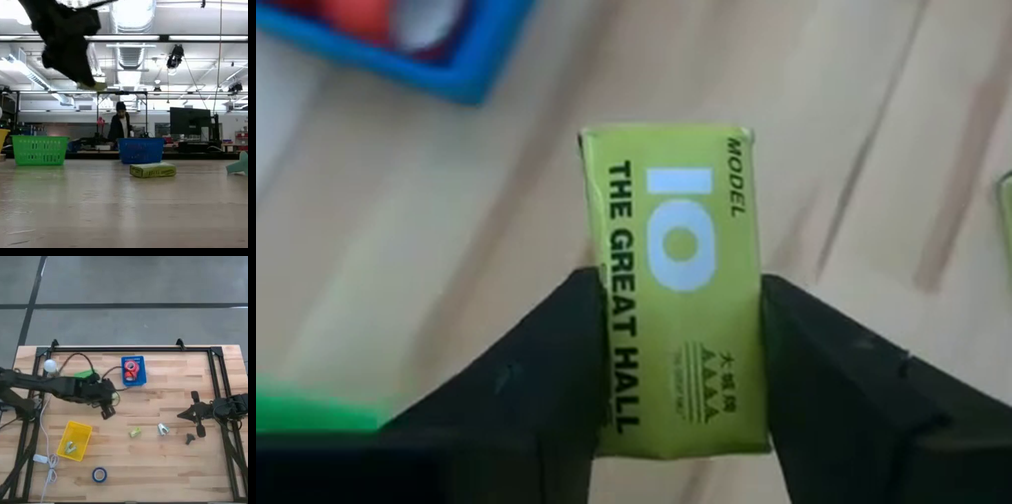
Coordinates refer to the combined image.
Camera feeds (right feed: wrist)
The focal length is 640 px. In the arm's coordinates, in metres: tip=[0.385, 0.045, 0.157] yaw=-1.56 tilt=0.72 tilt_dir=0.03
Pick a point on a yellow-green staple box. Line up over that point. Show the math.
Yellow-green staple box: pixel (674, 292)
Spot straight below the gripper: (680, 300)
Offset right in the image ≈ -0.002 m
Offset up in the image ≈ -0.001 m
Image right, in the arm's axes = (cos(yaw), sin(yaw)) = (cos(-1.56), sin(-1.56)) = (0.011, -1.000)
Image up, in the arm's axes = (-sin(yaw), cos(yaw)) = (1.000, 0.011)
Move = offset right × image right + offset up × image up = -0.002 × (0.011, -1.000) + (-0.001) × (1.000, 0.011) = (-0.001, 0.002) m
Goal = tip + move = (0.385, 0.045) + (-0.001, 0.002) = (0.384, 0.047) m
Distance to move = √((-0.001)² + 0.002²) = 0.002 m
Lined up already (within 0.02 m)? 0.002 < 0.02, so yes
